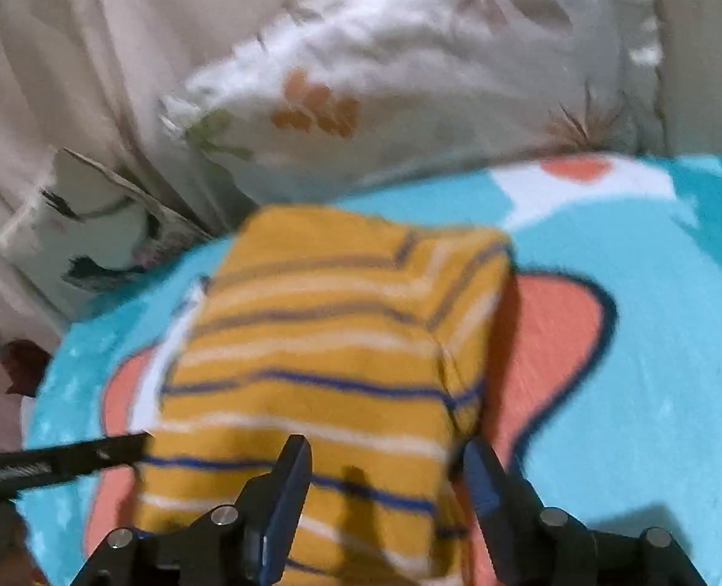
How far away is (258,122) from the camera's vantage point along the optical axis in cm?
31.5

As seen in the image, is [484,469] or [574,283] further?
[574,283]

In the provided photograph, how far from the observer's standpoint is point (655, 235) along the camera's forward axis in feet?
0.626

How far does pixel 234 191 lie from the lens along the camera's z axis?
473 millimetres

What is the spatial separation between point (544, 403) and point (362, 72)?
0.878 feet

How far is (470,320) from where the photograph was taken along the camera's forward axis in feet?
0.574

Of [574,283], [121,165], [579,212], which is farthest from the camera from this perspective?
[121,165]

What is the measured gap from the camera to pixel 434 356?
167 millimetres

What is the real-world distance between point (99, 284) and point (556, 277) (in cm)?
64.3

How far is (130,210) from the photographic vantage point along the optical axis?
422 millimetres

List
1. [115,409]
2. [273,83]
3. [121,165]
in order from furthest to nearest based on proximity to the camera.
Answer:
[121,165] > [115,409] > [273,83]

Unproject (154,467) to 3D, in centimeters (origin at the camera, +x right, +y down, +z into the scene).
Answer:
(-11.3, 8.8, 16.1)

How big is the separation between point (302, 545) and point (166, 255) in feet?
1.628

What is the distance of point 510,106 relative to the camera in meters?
0.256

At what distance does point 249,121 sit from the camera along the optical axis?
31.5 cm

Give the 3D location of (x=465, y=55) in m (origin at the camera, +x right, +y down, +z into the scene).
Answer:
(0.073, -0.182, 0.232)

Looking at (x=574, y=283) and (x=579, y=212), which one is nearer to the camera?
(x=574, y=283)

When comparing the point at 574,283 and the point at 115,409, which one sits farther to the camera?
the point at 115,409

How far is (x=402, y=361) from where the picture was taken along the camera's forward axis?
166mm

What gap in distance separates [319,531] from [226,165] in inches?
15.05

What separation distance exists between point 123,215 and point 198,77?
213mm

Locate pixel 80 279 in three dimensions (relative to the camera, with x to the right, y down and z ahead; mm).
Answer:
(-468, -41, 493)

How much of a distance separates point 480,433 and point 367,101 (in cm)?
26.0
